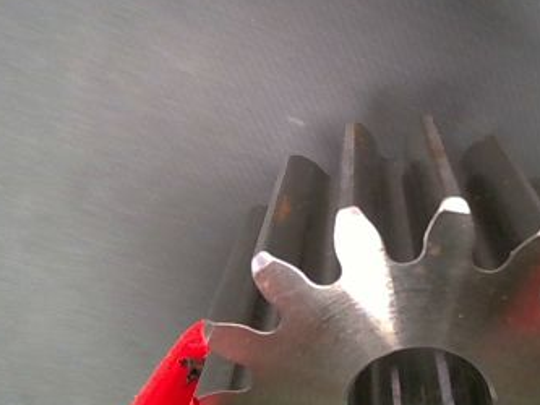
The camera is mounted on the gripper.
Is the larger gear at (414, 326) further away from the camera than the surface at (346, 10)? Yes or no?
no
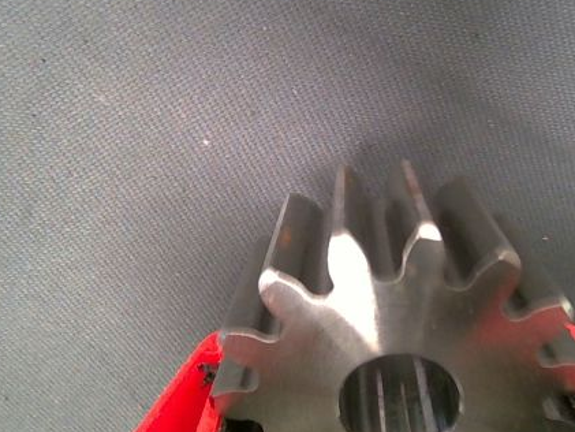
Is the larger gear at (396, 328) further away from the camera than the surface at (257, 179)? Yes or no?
no
